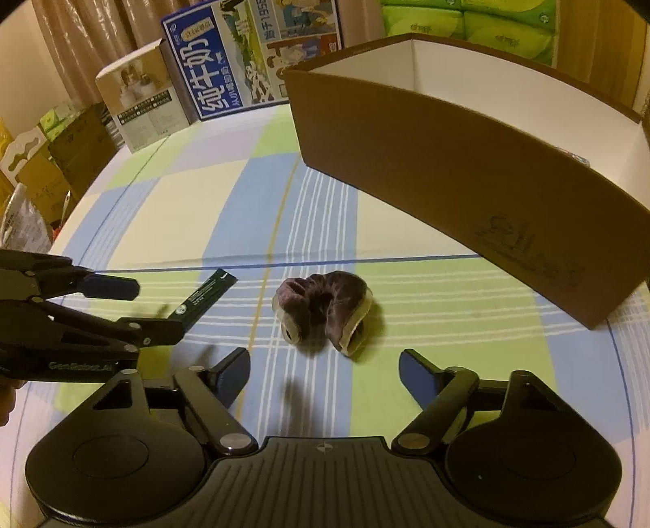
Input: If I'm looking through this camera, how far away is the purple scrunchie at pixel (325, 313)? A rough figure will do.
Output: ~0.19 metres
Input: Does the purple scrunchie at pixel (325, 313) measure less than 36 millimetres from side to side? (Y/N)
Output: N
